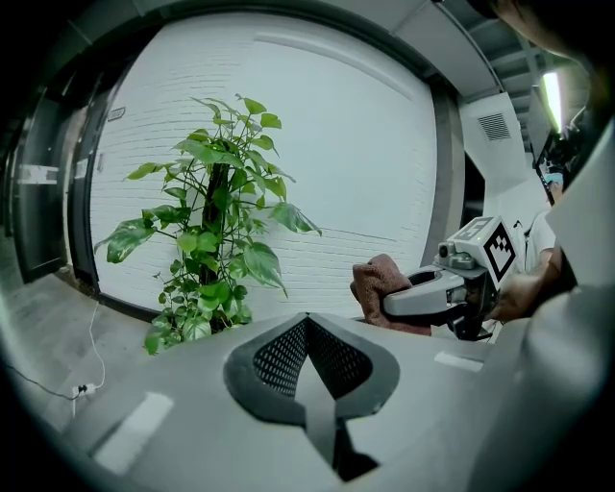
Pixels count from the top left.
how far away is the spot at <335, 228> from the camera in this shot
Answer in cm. 108.8 centimeters
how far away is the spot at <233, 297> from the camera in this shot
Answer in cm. 60.9 centimeters
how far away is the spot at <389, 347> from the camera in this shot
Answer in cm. 5.5 centimeters
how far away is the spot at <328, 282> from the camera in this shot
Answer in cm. 118.2 centimeters
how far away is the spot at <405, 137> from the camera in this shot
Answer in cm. 107.3 centimeters
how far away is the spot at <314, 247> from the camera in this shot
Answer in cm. 108.1 centimeters
